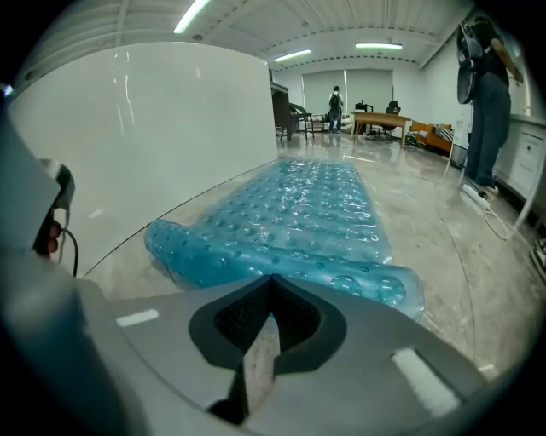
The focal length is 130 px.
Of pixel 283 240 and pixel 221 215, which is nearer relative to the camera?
pixel 283 240

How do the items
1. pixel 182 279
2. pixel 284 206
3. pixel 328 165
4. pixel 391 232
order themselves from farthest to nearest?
pixel 328 165
pixel 284 206
pixel 391 232
pixel 182 279

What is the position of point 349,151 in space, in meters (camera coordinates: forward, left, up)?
(0.850, -0.588, 0.472)

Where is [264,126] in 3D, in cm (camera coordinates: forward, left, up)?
(60.6, 4.3, 45.4)

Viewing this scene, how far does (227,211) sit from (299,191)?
20.9 cm

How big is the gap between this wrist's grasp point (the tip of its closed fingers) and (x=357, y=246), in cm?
16.7

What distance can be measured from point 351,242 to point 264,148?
0.63 metres

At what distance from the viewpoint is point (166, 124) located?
0.28m

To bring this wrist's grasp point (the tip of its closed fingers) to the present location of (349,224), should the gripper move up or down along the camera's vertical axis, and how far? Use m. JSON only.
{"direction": "up", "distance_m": 0.030}

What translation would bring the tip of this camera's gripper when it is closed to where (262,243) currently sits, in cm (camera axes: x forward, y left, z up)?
(11.7, 1.0, 0.0)

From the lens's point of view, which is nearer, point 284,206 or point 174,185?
point 284,206

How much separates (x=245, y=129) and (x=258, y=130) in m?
0.09

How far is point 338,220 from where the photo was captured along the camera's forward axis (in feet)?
0.80

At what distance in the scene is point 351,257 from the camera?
173 mm

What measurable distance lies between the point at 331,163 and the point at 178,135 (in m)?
0.64

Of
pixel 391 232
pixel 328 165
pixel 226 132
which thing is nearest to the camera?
pixel 391 232

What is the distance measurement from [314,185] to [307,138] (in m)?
1.82

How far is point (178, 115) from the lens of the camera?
299mm

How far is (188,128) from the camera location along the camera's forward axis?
1.123ft

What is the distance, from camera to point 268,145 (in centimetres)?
67.1

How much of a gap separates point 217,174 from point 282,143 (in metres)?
1.26

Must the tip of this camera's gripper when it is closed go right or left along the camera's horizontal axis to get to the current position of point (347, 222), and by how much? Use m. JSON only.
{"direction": "right", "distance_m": 0.156}

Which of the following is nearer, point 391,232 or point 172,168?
point 391,232

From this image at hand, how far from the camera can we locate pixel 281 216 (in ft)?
0.91

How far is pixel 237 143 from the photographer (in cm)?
51.8

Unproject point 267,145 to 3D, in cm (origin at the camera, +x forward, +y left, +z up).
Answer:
(66.5, 2.6, 37.3)

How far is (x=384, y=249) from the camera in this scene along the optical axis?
0.17 metres
